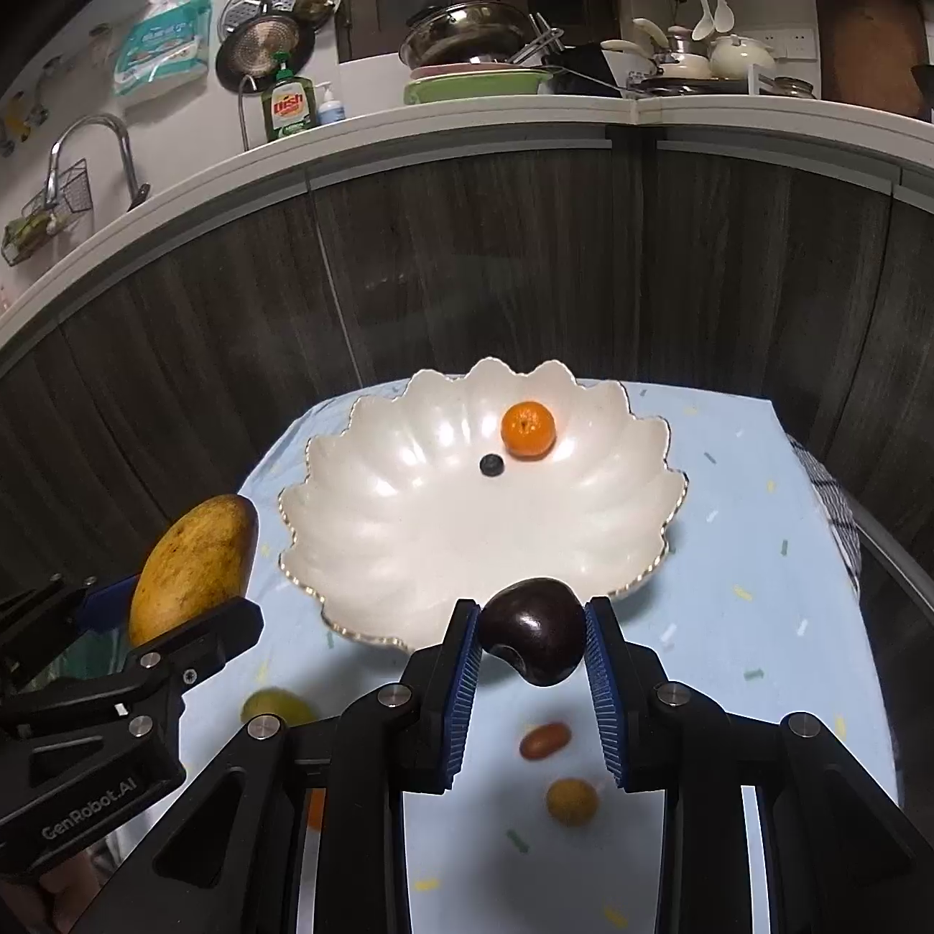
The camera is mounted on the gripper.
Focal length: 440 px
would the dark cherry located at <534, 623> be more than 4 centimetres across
No.

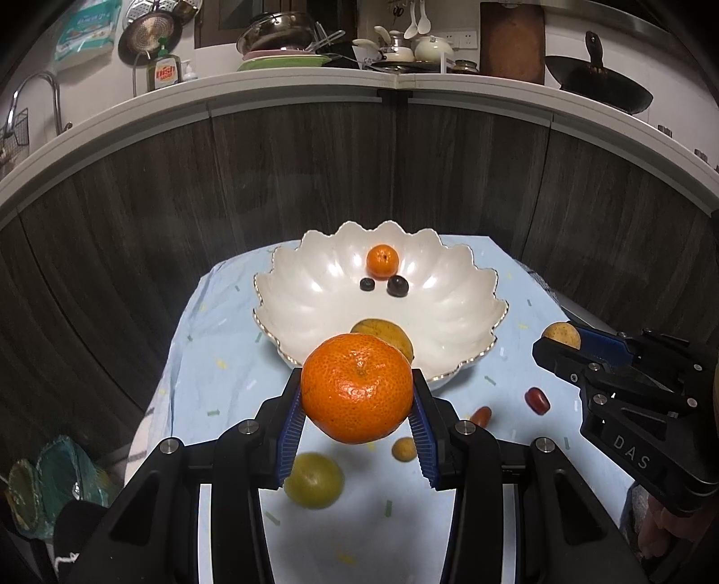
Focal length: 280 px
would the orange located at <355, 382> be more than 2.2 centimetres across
Yes.

